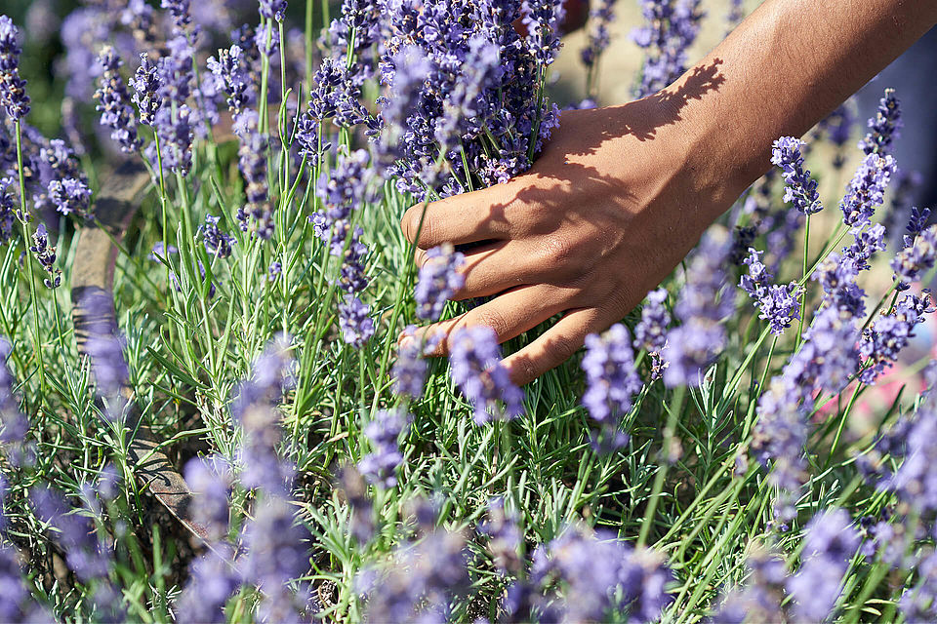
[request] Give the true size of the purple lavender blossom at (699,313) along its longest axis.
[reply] 60 mm
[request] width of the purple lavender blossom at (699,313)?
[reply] 20 mm
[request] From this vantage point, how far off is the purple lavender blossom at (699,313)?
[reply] 353 mm
